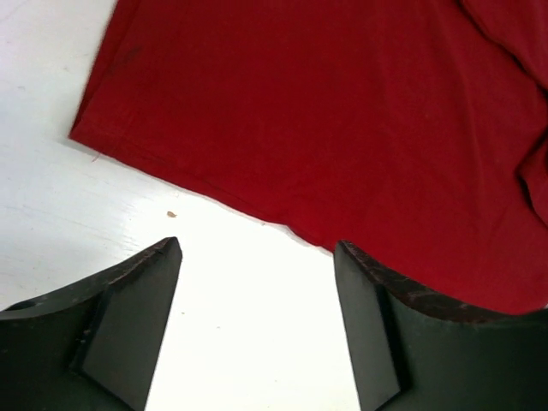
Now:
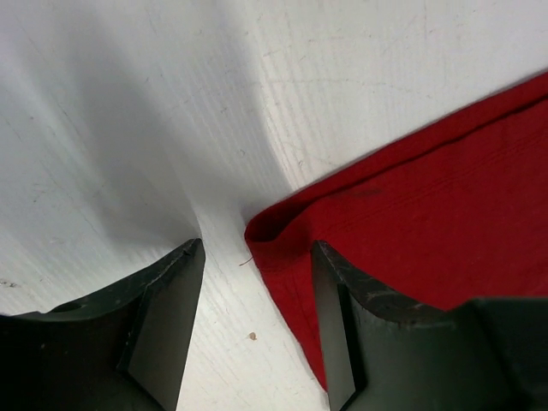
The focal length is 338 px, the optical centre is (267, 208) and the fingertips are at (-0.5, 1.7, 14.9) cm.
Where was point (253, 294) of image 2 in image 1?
[133, 180]
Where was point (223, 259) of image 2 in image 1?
[73, 162]
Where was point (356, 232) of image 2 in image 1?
[156, 87]
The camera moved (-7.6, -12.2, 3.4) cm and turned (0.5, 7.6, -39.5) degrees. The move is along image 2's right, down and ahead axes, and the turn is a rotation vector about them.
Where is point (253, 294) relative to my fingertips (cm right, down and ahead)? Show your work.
Same point in image 1: (133, 180)
Lens distortion: small
With the camera's turn undone = (133, 180) rotated by (-0.5, -7.6, 39.5) degrees = (133, 83)
Shift in y = 83 − 294 = -211 px
Pixels from centre = 83 − 208 = -125 px
Depth = (focal length × move down − pixels from centre × move ahead) ÷ shift = (338 × (-12.2) − (-125) × 3.4) ÷ (-211) = (-4123.6 − (-425)) ÷ (-211) = -3698.6 ÷ (-211) = 17.5 cm
Right of the camera = (x − centre x) × depth ÷ focal length = (253 − 267) × 17.5 ÷ 338 = -0.7 cm
Down from the camera = (y − centre y) × depth ÷ focal length = (294 − 208) × 17.5 ÷ 338 = 4.5 cm
Offset = (right, down, depth) − fingertips = (-0.7, 4.5, 17.5) − (-0.5, 1.7, 14.9) = (-0.2, 2.8, 2.6) cm
Between the fingers? no
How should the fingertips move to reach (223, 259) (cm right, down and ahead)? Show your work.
Same point in image 1: (73, 162)
Lens distortion: small
With the camera's turn undone = (73, 162) rotated by (-0.5, -7.6, 39.5) degrees = (94, 24)
Shift in y = 24 − 259 = -235 px
Pixels from centre = 24 − 208 = -184 px
Depth = (focal length × move down − pixels from centre × move ahead) ÷ shift = (338 × (-12.2) − (-184) × 3.4) ÷ (-235) = (-4123.6 − (-625.6)) ÷ (-235) = -3498 ÷ (-235) = 14.9 cm
Right of the camera = (x − centre x) × depth ÷ focal length = (223 − 267) × 14.9 ÷ 338 = -1.9 cm
Down from the camera = (y − centre y) × depth ÷ focal length = (259 − 208) × 14.9 ÷ 338 = 2.2 cm
Offset = (right, down, depth) − fingertips = (-1.9, 2.2, 14.9) − (-0.5, 1.7, 14.9) = (-1.4, 0.5, 0.0) cm
Between the fingers? yes
